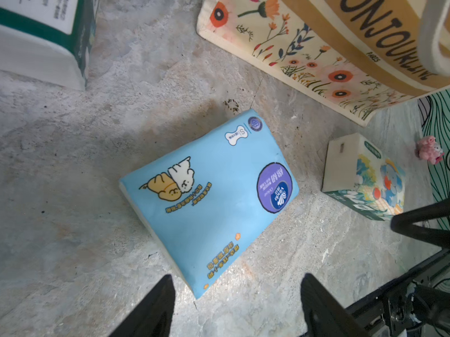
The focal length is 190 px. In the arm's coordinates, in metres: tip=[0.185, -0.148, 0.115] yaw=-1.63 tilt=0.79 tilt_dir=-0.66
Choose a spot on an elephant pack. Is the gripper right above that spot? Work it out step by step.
Elephant pack: pixel (362, 178)
Spot straight below the gripper: (201, 253)
Error right in the picture ~ 0.233 m
Error up in the picture ~ 0.068 m
Picture right, in the arm's axes = (cos(yaw), sin(yaw)) = (cos(-1.63), sin(-1.63)) = (-0.059, -0.998)
Picture up, in the arm's axes = (-sin(yaw), cos(yaw)) = (0.998, -0.059)
Move = error right * picture right + error up * picture up = 0.233 * (-0.059, -0.998) + 0.068 * (0.998, -0.059) = (0.054, -0.237) m
Target = tip + move = (0.185, -0.148) + (0.054, -0.237) = (0.239, -0.385) m
Length of the move = sqrt(0.054**2 + (-0.237)**2) = 0.243 m
Lined up (within 0.02 m)? 0.243 >= 0.02, so no
